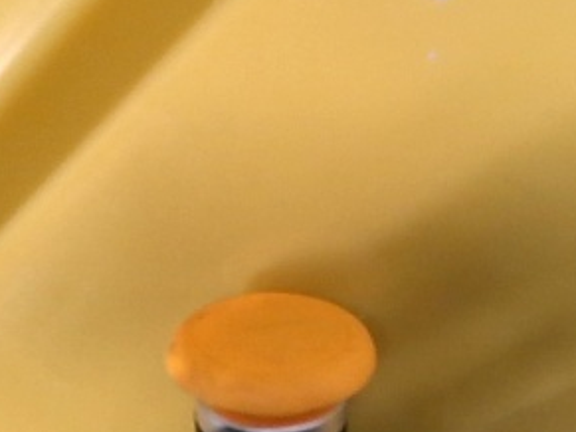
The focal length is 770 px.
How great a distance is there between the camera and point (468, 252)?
14.8 centimetres

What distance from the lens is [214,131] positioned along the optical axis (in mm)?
150

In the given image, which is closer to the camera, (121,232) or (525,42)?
(525,42)

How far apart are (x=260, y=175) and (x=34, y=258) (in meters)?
0.06

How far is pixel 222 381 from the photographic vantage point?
12.6 cm

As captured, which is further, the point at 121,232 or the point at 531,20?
the point at 121,232

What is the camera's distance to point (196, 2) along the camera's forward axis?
138 mm

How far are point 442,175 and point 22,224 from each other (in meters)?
0.09

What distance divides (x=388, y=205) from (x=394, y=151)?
0.01 m

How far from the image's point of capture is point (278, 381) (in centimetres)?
12.6

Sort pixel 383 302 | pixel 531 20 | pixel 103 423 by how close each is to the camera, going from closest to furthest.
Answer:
1. pixel 531 20
2. pixel 383 302
3. pixel 103 423

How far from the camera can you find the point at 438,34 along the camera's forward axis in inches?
5.38

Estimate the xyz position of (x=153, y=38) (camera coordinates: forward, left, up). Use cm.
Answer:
(13.9, 2.4, 3.1)

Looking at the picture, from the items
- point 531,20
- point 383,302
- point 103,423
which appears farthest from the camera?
point 103,423

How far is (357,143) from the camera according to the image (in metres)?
0.14

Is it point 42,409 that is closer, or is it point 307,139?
point 307,139

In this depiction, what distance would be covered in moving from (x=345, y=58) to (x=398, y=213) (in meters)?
0.03

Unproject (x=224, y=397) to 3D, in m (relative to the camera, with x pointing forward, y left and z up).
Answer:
(0.126, 0.010, -0.030)

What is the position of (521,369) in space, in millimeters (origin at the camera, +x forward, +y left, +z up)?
(154, -48, -31)

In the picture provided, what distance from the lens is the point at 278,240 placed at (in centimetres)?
15.4

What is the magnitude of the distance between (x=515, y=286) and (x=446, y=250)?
0.01 m

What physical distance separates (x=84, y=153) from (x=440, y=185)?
71 millimetres

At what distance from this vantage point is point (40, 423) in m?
0.18
